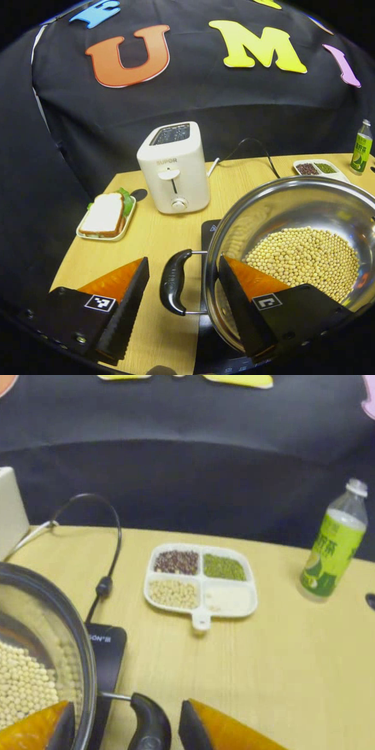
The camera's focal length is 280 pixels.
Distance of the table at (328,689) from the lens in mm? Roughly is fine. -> Looks like 272 mm.
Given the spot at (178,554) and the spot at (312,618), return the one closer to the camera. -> Closer: the spot at (312,618)
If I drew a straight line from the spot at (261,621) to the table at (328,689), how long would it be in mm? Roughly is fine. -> My estimate is 141 mm.
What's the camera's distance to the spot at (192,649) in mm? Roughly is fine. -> Roughly 308 mm from the viewpoint.
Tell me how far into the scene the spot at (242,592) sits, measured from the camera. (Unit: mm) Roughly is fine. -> About 384 mm.
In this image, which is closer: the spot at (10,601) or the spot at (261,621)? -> The nearer one is the spot at (10,601).
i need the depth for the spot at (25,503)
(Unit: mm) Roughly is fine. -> Roughly 549 mm from the viewpoint.
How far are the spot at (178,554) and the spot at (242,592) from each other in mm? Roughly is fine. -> Best guess: 125 mm.
